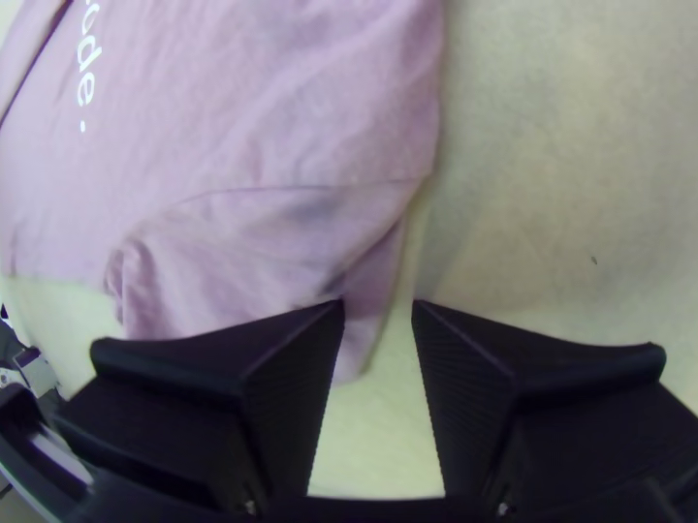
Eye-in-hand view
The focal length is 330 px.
(1) The surface at 578,313 — depth (mm)?
Solution: Around 98 millimeters.
(2) Report the depth difference of the surface at 494,310 with respect to the surface at 437,76. In mm, please.
Solution: Around 23 millimeters.
(3) How much is the distance from the surface at 184,229 to the surface at 614,89 (mm)?
Solution: Around 164 millimeters.
(4) Using depth, how far is the surface at 437,76 from the surface at 576,48 (mm)?
Solution: Around 46 millimeters.
(5) Range to the surface at 576,48 (mm)?
Solution: Around 67 millimeters.
